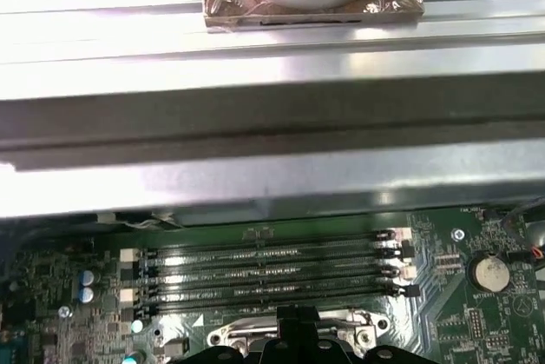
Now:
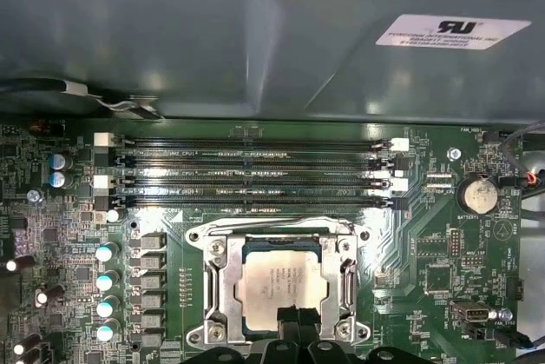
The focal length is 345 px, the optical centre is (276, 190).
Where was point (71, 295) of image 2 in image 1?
out of view
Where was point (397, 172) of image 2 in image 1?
[404, 259]
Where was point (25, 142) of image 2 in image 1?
[58, 260]
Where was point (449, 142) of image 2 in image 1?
[451, 223]
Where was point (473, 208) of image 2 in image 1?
[486, 286]
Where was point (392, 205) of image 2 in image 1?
[405, 292]
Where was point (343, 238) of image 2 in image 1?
[361, 329]
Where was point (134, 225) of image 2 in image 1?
[157, 333]
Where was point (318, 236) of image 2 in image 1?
[335, 330]
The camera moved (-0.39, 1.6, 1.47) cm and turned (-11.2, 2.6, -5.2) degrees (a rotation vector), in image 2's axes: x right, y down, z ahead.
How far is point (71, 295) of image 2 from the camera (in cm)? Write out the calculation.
In image 1: out of view, so can't triangulate
Depth ≈ 18.2 cm
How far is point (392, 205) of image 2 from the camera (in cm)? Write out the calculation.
In image 1: (405, 292)
Lens distortion: small
With the camera's turn undone = (405, 292) rotated by (11.2, -2.6, 5.2) degrees = (377, 231)
Shift in y = 231 - 205 = 26 px
Pixels from centre = 231 - 190 = 41 px
Depth = (focal length * move down - pixels from centre * move ahead) / shift = (345 * 1.6 - 41 * 1.47) / 26 = (552 - 60.27) / 26 = 491.73 / 26 = 18.9 cm
